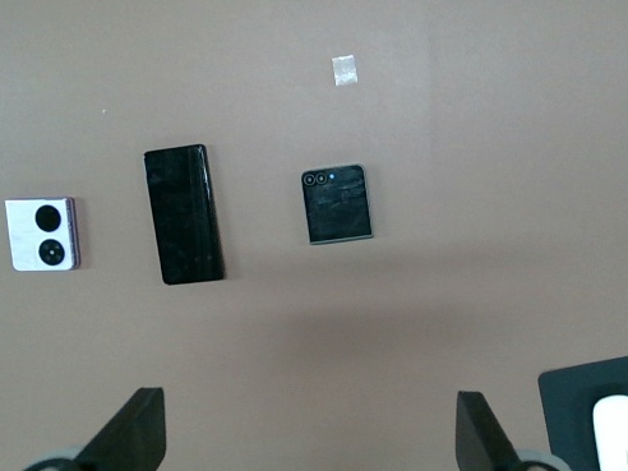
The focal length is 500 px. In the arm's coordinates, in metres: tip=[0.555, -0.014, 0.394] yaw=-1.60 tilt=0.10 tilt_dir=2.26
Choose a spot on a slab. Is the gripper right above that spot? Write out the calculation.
Slab: at (183, 216)
Where the gripper would land: (360, 217)
Error right in the picture: about -0.201 m
Error up in the picture: about 0.003 m
Picture right, in the arm's axes = (cos(yaw), sin(yaw)) = (cos(-1.60), sin(-1.60)) = (-0.029, -1.000)
Picture up, in the arm's axes = (-sin(yaw), cos(yaw)) = (1.000, -0.029)
Move = error right * picture right + error up * picture up = -0.201 * (-0.029, -1.000) + 0.003 * (1.000, -0.029) = (0.009, 0.201) m
New position = tip + move = (0.555, -0.014) + (0.009, 0.201) = (0.564, 0.187) m
Distance to move = sqrt(0.009^2 + 0.201^2) = 0.201 m
Lined up (within 0.02 m)? 0.201 >= 0.02, so no
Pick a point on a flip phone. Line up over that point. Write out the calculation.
Flip phone: at (337, 204)
Where the gripper would land: (360, 217)
Error right in the picture: about -0.024 m
Error up in the picture: about 0.014 m
Picture right, in the arm's axes = (cos(yaw), sin(yaw)) = (cos(-1.60), sin(-1.60)) = (-0.029, -1.000)
Picture up, in the arm's axes = (-sin(yaw), cos(yaw)) = (1.000, -0.029)
Move = error right * picture right + error up * picture up = -0.024 * (-0.029, -1.000) + 0.014 * (1.000, -0.029) = (0.015, 0.024) m
New position = tip + move = (0.555, -0.014) + (0.015, 0.024) = (0.570, 0.010) m
Distance to move = sqrt(0.015^2 + 0.024^2) = 0.028 m
Lined up to begin with (within 0.02 m)? 0.028 >= 0.02, so no
